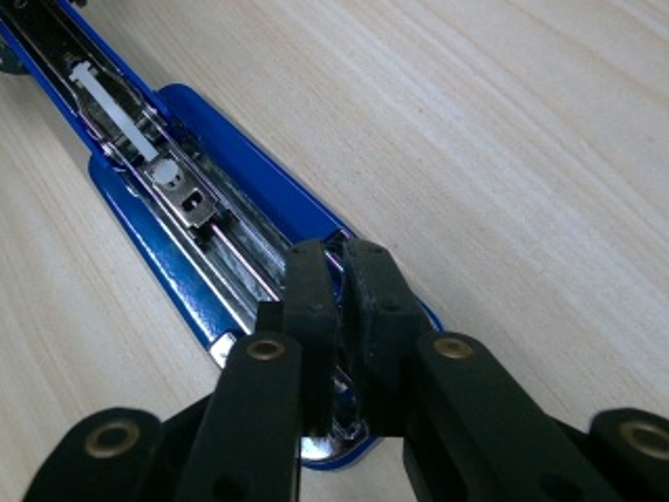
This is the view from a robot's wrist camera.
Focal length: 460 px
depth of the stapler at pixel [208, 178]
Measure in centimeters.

13.6 cm

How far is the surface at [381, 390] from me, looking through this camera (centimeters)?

7.8 cm

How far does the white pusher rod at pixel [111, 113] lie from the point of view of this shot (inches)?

5.0 in

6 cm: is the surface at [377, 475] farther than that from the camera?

yes

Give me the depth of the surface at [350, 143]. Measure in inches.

6.1 in

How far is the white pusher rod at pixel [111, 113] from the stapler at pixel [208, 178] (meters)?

0.033 m

